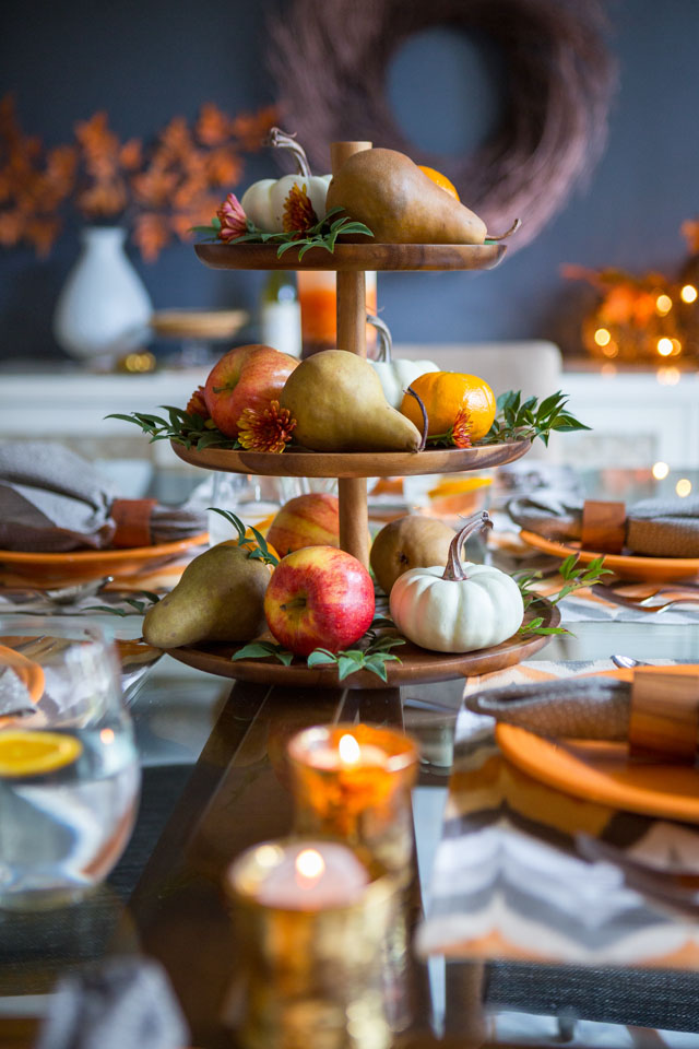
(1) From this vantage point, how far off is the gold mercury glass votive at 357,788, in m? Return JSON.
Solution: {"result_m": 0.93}
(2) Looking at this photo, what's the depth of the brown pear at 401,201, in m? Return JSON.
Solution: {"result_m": 1.31}
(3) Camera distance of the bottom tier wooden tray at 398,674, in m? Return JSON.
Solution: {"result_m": 1.26}
